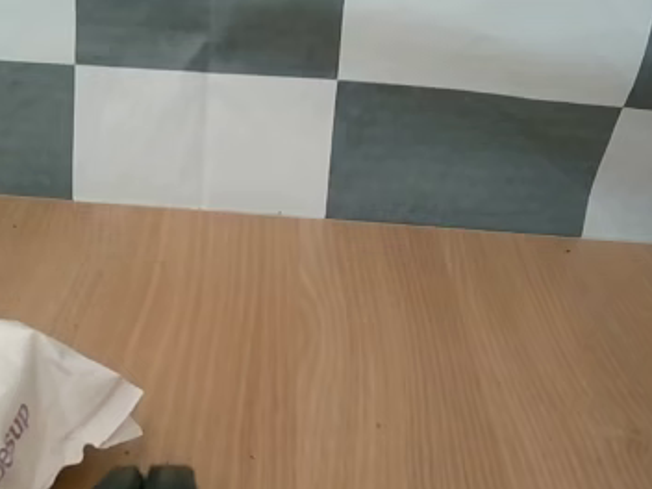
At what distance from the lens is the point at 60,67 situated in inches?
16.32

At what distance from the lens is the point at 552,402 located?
0.321 meters

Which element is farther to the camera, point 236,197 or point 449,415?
point 236,197

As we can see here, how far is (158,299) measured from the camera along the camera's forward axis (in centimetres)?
35.3

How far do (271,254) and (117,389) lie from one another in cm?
17.1

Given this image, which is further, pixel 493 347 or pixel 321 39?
pixel 321 39

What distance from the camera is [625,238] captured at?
0.457m

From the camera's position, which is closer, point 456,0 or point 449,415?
point 449,415

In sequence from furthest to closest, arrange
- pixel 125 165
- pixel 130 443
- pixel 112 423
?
pixel 125 165 > pixel 130 443 > pixel 112 423

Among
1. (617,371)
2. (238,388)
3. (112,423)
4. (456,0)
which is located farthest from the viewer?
(456,0)

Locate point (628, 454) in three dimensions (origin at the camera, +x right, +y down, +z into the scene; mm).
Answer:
(121, 85, 299)

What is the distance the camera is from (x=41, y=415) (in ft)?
0.704

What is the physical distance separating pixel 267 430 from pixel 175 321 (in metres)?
0.083

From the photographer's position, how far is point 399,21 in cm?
40.8

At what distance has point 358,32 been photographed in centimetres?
41.3

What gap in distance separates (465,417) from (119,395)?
0.147 m

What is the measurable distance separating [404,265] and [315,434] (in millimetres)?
143

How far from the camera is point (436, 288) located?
15.37 inches

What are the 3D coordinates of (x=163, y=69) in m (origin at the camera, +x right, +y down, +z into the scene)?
(-0.095, -0.102, 0.419)

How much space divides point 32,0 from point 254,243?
0.190 m

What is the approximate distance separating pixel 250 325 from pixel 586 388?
0.154 meters

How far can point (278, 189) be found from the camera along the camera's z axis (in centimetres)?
43.9

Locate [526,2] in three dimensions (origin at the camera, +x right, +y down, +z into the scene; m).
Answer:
(0.103, -0.125, 0.400)
